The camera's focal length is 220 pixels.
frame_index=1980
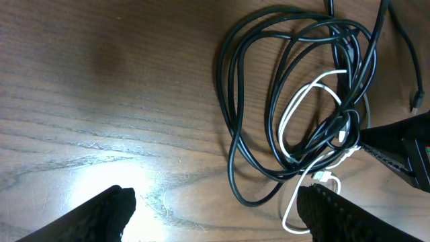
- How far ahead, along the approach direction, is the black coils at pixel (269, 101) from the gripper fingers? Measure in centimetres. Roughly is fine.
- 12 cm.
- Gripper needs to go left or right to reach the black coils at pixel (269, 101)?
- Right.
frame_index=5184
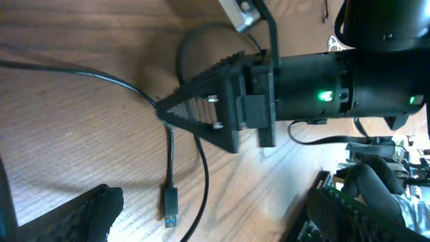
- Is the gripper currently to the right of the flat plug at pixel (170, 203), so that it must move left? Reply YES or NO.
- YES.
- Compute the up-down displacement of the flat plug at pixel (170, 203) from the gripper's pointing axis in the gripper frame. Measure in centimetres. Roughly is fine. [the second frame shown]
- Down: 10 cm.
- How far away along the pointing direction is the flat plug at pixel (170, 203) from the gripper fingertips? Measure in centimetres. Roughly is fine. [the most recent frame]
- 10 cm.
